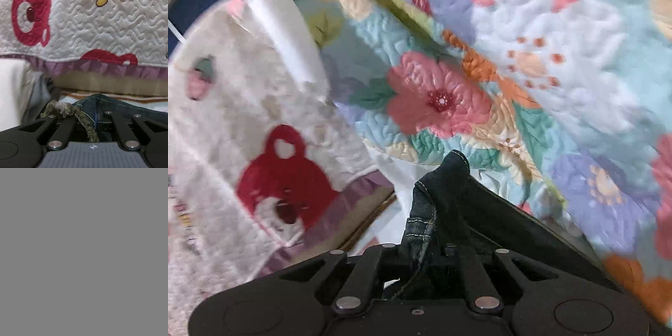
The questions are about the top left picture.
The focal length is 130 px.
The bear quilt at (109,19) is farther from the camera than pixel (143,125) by 26.4 centimetres.
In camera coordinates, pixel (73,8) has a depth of 34.2 centimetres.
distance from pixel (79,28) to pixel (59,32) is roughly 6.2 centimetres
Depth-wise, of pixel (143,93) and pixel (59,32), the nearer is pixel (59,32).
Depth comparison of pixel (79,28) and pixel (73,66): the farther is pixel (73,66).
